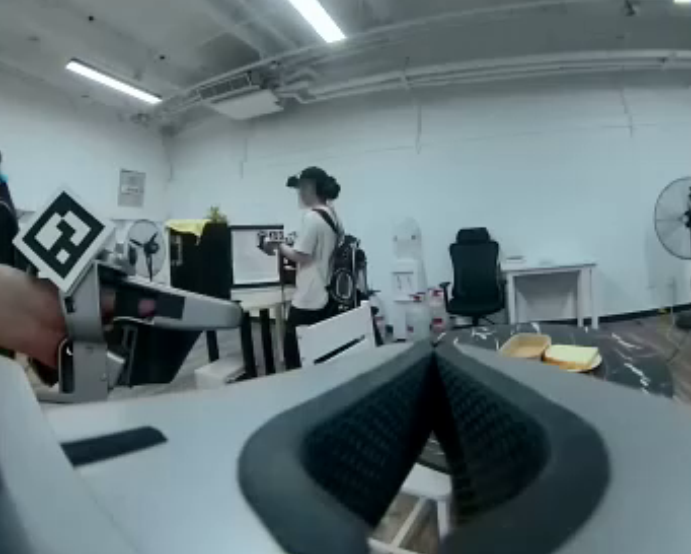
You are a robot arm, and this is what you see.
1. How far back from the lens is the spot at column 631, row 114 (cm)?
The spot at column 631, row 114 sits 196.0 centimeters from the camera.
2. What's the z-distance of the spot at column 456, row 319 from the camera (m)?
From where the picture was taken, the spot at column 456, row 319 is about 3.155 meters away.
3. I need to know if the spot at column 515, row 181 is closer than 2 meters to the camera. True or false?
false
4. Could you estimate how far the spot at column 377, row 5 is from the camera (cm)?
The distance from the camera to the spot at column 377, row 5 is 245.6 centimeters.
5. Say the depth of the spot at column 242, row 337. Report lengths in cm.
The spot at column 242, row 337 is at a depth of 205.0 centimeters.
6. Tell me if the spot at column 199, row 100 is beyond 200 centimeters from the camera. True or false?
true
